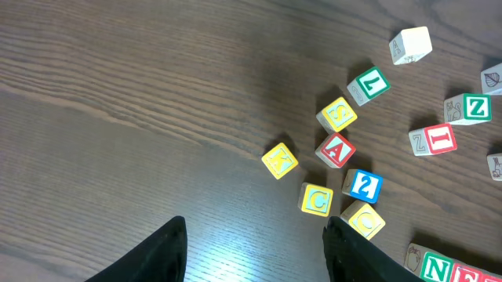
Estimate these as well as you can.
**Question:** Tell me the end-effector-frame translation to the small pale wooden cube seen at column 490, row 77. Use a full sentence.
**Answer:** In gripper coordinates, the offset from the fingertips to the small pale wooden cube seen at column 490, row 77 is 281 millimeters right, 9 millimeters up and 231 millimeters forward.

**Question:** How far should the fingers shift up or down, in the wrist frame, to be in line with the block seen at column 410, row 45? Use a full sentence.
**Answer:** Relative to where the jaws point in the wrist view, the block seen at column 410, row 45 is 44 millimeters up.

**Question:** How far do the arm's fingertips sit from the yellow cube seen at column 359, row 215? Use a full sentence.
**Answer:** Distance from the claw tips to the yellow cube seen at column 359, row 215 is estimated at 215 millimeters.

**Question:** Along the tool's pointing axis, how far past the tip is the block seen at column 410, row 45? Use a full sentence.
**Answer:** The forward distance from the fingertips along the gripper's pointing direction to the block seen at column 410, row 45 is 235 millimeters.

**Question:** Lateral offset, tool tip to the block seen at column 410, row 45? Use a full sentence.
**Answer:** The left/right gap between the gripper fingers and the block seen at column 410, row 45 measures 179 millimeters right.

